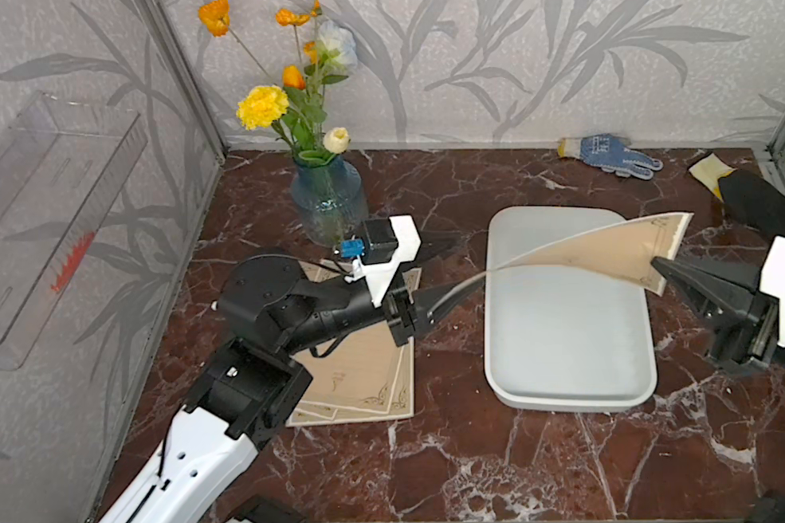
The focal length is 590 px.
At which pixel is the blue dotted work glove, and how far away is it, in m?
(608, 152), 1.206 m
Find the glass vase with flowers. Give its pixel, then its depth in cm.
(330, 202), 99.4 cm
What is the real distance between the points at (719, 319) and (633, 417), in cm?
46.6
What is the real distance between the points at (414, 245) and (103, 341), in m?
0.683
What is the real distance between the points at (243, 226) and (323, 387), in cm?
37.6
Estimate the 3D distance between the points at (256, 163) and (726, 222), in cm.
94.7
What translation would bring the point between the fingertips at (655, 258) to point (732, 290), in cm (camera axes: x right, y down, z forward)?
4.6, 2.0, -3.9
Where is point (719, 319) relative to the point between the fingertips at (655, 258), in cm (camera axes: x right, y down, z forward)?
4.8, 4.8, -1.3
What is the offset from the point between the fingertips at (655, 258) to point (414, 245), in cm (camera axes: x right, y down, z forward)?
-20.1, -0.9, 1.5
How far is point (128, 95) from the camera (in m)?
0.974
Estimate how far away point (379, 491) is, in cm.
81.3
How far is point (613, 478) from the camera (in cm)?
82.4
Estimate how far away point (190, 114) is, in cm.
114.9
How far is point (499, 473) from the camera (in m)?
0.828
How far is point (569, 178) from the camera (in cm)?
118.4
